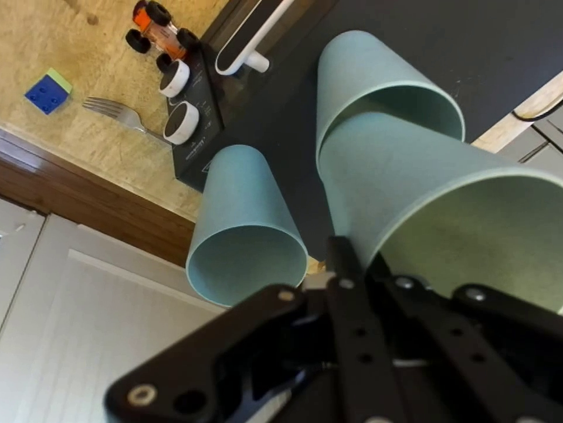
The estimated depth of the held light blue cup near (x=406, y=171) from the camera is 0.156 m.
The distance between the camera and point (x=29, y=29) comes out to 0.494 m.
Point (x=19, y=71) sits 0.521 m from the camera.
